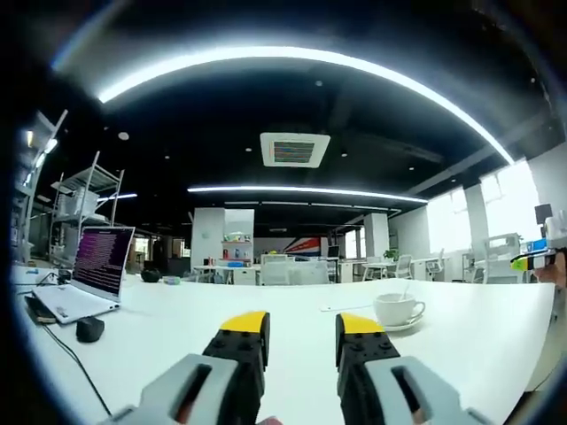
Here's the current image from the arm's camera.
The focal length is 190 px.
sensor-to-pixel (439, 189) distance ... 4.03m
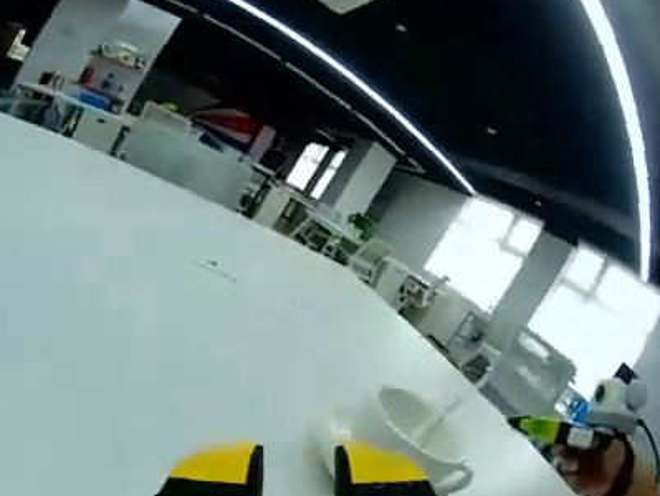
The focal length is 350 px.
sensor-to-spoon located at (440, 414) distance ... 0.30m
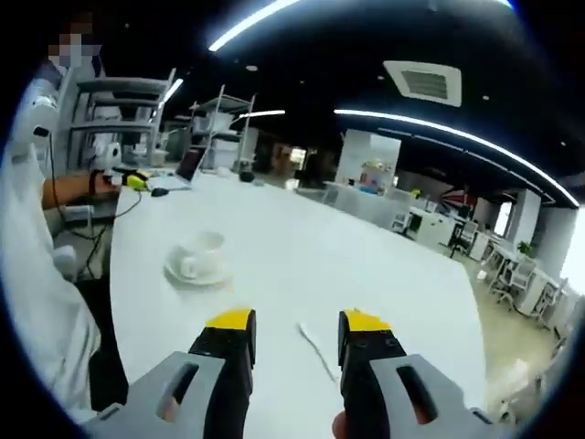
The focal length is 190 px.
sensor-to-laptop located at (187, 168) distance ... 1.00m
